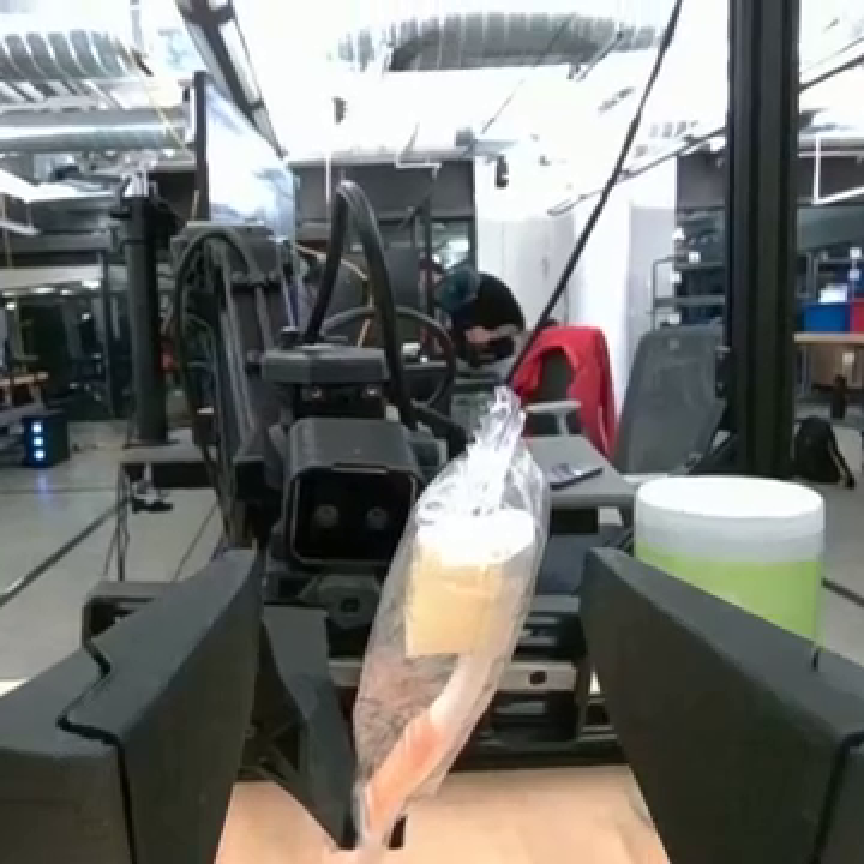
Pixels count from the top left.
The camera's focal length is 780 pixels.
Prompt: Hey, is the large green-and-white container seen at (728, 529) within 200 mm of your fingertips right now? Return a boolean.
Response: false

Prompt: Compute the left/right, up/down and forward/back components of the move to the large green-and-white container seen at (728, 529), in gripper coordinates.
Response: 205 mm right; 143 mm down; 301 mm forward.

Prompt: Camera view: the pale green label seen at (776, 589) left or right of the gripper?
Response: Right.

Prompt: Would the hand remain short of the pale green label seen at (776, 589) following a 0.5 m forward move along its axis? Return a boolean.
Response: false

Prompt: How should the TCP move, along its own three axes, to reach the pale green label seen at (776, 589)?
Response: 232 mm right; 174 mm down; 287 mm forward.

